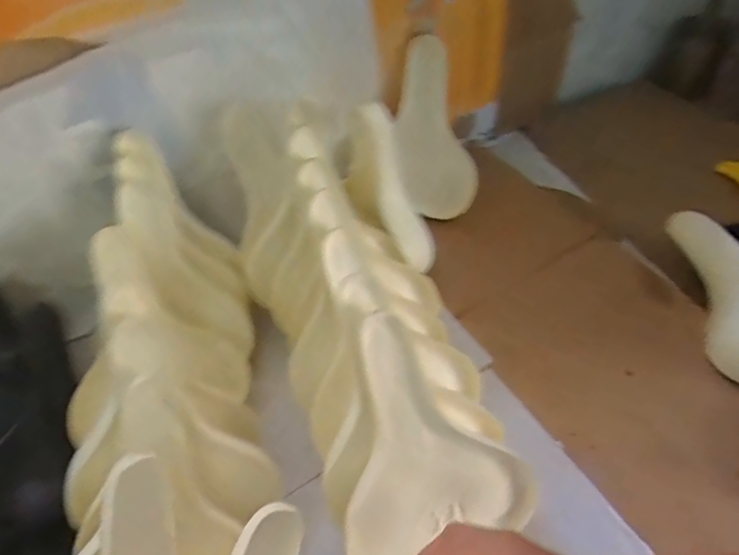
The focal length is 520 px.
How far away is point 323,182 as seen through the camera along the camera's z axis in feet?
1.964

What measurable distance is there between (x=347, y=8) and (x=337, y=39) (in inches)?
1.52

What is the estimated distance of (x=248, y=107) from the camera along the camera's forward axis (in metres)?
0.666

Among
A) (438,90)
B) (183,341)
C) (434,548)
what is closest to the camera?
(434,548)

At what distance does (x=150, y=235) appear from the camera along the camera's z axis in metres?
0.627

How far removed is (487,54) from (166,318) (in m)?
0.577

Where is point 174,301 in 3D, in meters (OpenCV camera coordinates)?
(-0.228, 0.028, 0.609)

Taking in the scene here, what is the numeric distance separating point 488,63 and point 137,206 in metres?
0.539

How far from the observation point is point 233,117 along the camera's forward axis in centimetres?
67.1

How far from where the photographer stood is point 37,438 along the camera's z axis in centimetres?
55.7

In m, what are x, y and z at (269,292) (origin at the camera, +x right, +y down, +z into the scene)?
(-0.127, 0.019, 0.659)

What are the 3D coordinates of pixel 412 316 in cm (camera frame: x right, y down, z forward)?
(5.0, 4.6, 61.3)

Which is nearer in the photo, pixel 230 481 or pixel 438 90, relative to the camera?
pixel 230 481

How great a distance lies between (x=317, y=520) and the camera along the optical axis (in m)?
0.546

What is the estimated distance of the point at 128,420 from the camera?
1.465ft

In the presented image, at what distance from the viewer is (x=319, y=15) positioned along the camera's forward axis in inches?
25.18

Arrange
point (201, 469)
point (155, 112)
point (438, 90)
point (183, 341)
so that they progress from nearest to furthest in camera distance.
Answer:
point (201, 469) < point (183, 341) < point (155, 112) < point (438, 90)

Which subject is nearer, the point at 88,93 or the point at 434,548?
the point at 434,548

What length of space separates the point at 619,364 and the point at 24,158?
76.2 centimetres

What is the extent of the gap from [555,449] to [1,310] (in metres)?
0.657

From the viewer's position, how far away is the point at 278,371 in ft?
2.068

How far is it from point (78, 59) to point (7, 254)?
265 millimetres

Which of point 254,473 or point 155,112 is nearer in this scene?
point 254,473
